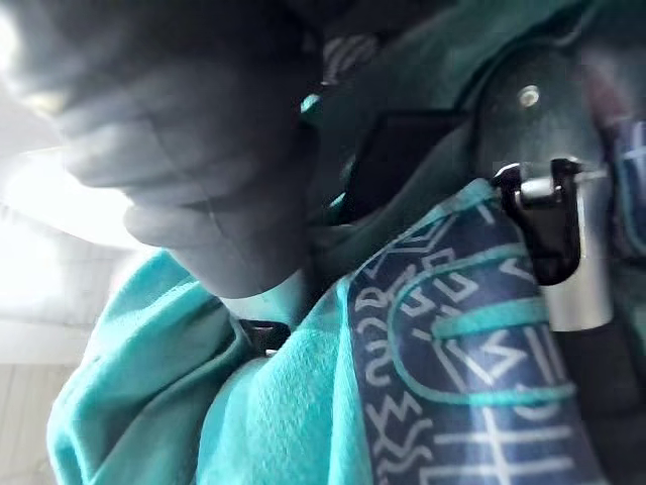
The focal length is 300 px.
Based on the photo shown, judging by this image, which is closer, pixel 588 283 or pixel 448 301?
pixel 448 301

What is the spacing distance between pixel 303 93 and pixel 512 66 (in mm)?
93

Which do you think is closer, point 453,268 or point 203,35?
point 453,268

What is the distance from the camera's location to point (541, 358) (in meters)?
0.077

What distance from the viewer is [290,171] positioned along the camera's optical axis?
7.6cm

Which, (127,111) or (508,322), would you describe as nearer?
(508,322)

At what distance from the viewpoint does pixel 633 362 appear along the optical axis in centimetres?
8.4

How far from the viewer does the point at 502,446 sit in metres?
0.075

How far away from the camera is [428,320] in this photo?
0.068 m

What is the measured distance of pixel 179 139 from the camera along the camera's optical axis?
0.062m

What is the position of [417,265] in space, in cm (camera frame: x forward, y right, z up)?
(7.4, 2.5, -0.3)

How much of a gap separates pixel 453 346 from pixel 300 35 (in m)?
0.083

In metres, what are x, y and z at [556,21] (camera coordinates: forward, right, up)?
(0.106, 0.086, 0.082)

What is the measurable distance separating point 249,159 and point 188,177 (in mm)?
14

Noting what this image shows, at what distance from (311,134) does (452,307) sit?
57mm

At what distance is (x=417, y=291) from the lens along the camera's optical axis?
0.232 ft

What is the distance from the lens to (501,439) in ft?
0.246

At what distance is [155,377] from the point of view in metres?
0.085

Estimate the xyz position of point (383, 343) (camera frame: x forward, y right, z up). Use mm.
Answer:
(67, 15, -20)

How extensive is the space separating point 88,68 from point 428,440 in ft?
0.442

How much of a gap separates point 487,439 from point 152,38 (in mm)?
143
